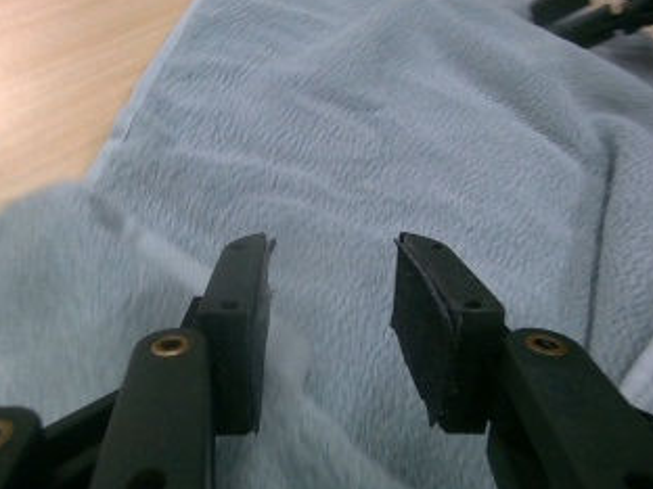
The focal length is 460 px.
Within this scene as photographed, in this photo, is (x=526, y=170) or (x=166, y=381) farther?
(x=526, y=170)

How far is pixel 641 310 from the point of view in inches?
8.30

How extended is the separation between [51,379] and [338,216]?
0.124m

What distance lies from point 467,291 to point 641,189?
0.226 m

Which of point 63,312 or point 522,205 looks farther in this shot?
point 522,205

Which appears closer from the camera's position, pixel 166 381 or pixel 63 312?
pixel 166 381

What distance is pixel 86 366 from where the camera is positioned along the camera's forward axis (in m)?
0.135

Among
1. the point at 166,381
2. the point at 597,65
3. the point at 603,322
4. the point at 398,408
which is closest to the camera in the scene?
the point at 166,381

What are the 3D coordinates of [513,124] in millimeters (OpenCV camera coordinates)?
(107, -69, 270)

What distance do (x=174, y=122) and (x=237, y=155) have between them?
0.113 feet

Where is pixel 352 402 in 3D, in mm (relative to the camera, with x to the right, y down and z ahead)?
(9, 54, 156)

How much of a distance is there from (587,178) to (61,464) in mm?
276

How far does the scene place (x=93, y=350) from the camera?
0.458 ft

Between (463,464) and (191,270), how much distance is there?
11.2 cm

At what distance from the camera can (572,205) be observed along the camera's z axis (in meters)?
0.245

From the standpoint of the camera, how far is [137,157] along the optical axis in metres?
0.185

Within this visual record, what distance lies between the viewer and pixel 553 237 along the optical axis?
0.229 metres

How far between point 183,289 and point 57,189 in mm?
67

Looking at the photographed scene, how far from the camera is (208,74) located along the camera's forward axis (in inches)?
9.02

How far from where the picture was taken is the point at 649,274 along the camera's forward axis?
8.71 inches

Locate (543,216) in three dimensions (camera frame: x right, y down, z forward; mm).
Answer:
(107, -14, 235)

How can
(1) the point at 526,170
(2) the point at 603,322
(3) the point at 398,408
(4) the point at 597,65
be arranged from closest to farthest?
(3) the point at 398,408
(2) the point at 603,322
(1) the point at 526,170
(4) the point at 597,65

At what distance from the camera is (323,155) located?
21.8 centimetres
